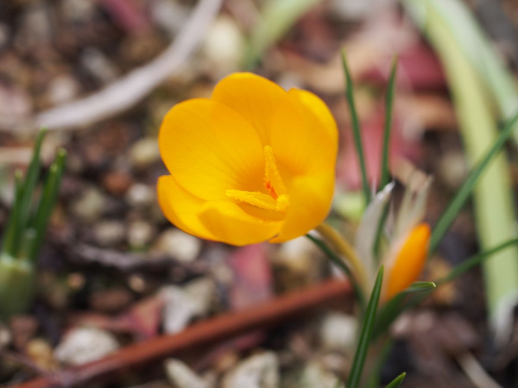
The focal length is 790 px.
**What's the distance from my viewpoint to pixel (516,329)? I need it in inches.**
9.5 in

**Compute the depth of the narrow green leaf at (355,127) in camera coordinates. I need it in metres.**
0.186 m

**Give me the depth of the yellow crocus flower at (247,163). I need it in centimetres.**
17.2 cm

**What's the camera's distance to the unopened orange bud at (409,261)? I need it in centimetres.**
18.1 cm

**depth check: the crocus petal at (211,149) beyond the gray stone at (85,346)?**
No

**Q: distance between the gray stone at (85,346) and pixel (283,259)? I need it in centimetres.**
6.8 cm

